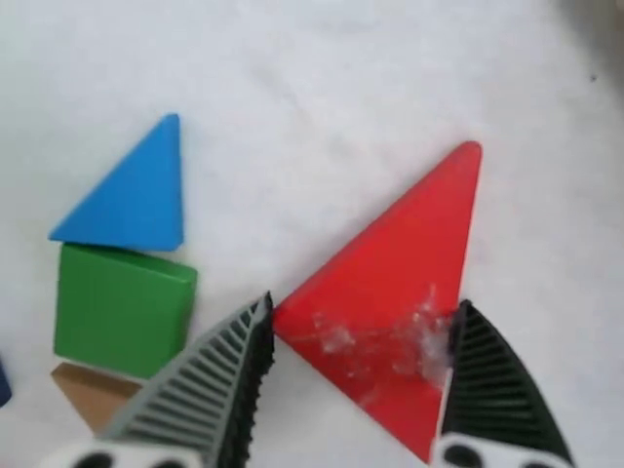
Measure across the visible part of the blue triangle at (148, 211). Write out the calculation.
Actual size ≈ 2.3 cm
Opposite edges: (109, 173), (181, 243)
Size in pixels = √((181 - 109)² + (243 - 173)²) = 100 px
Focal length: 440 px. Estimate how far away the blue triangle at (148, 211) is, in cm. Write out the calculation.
Distance from the camera = focal length × actual size / size in pixels = 440 × 2.3 / 100 = 10.1 cm
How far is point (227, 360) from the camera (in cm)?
9.7
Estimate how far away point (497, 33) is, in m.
0.097
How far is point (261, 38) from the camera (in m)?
0.099
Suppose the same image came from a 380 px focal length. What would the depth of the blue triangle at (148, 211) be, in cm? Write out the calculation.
Distance from the camera = focal length × actual size / size in pixels = 380 × 2.3 / 100 = 8.7 cm
